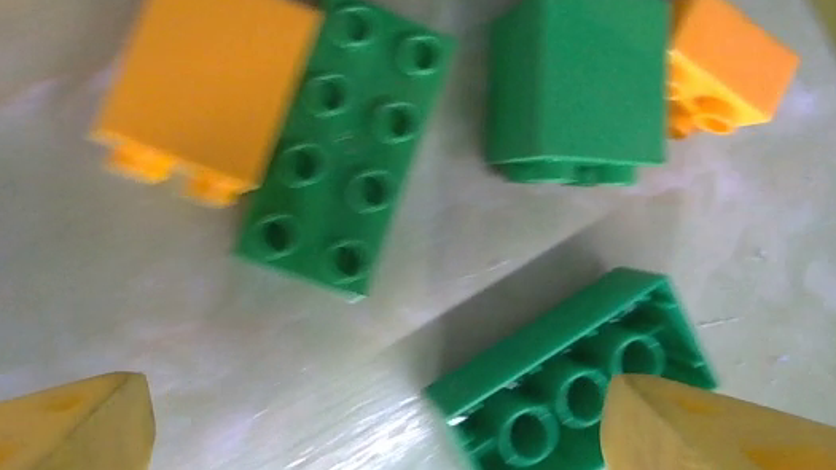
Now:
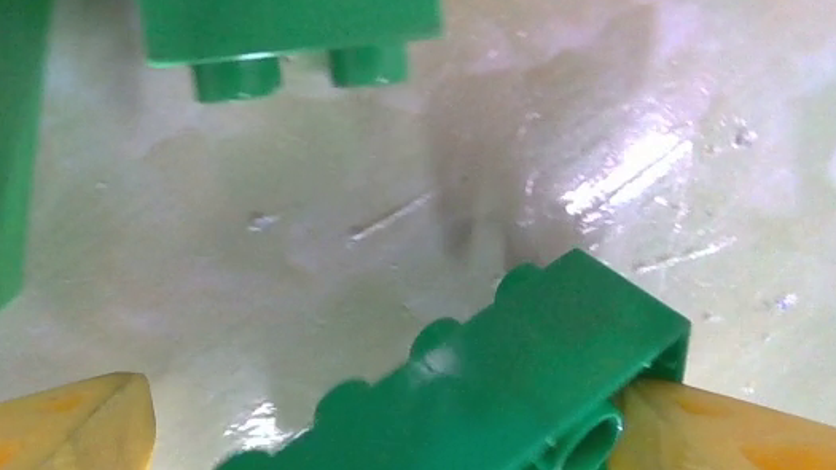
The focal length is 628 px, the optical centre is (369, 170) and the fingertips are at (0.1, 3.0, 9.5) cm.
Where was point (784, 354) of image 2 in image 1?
[783, 393]
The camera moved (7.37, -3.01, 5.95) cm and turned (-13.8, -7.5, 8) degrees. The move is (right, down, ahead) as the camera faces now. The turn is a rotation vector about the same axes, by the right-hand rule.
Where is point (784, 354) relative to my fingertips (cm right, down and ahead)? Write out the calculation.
In image 1: (783, 393)
Lens distortion: small
Without the rotation = (783, 393) rotated by (13.8, 7.5, -8) degrees = (908, 180)
Disparity in y = 180 − 354 = -174 px
Pixels from centre = 180 − 170 = 10 px
Depth = (focal length × move down − pixels from centre × move ahead) / disparity = (628 × (-3.01) − 10 × 5.95) / (-174) = (-1890.28 − 59.5) / (-174) = -1949.78 / (-174) = 11.2 cm
Right of the camera = (x − centre x) × depth / focal length = (784 − 369) × 11.2 / 628 = 7.4 cm
Down from the camera = (y − centre y) × depth / focal length = (354 − 170) × 11.2 / 628 = 3.3 cm
From the fingertips = (right, down, depth) − fingertips = (7.4, 3.3, 11.2) − (0.1, 3.0, 9.5) = (7.3, 0.3, 1.7) cm
If I closed now, would that point be between the fingertips? no
